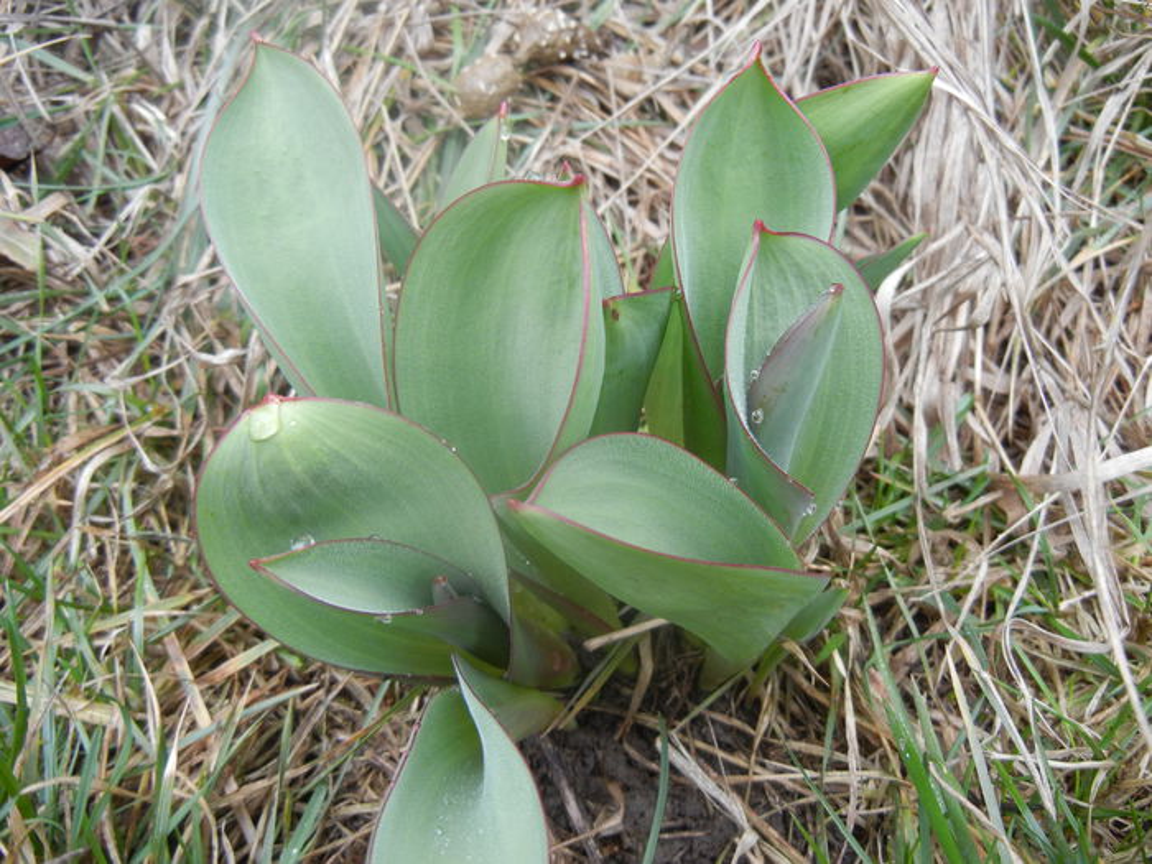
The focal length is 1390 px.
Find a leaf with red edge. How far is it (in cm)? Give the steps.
Pixel: (300, 226)
Endpoints: (257, 45), (343, 397)
Size in the image = sqrt((343 - 257)**2 + (397 - 45)**2) = 362 px
True size ~ 10.2 cm
Depth = focal length * true size / size in the image = 1390 * 10.2 / 362 = 39.2 cm
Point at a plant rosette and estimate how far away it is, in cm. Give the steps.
Pixel: (538, 415)
Endpoints: (282, 639), (933, 73)
Size in the image = sqrt((933 - 282)**2 + (639 - 73)**2) = 863 px
True size ~ 22.6 cm
Depth = focal length * true size / size in the image = 1390 * 22.6 / 863 = 36.4 cm
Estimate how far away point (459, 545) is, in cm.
35.8
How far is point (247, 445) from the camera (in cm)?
32.4
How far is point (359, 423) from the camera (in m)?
0.330
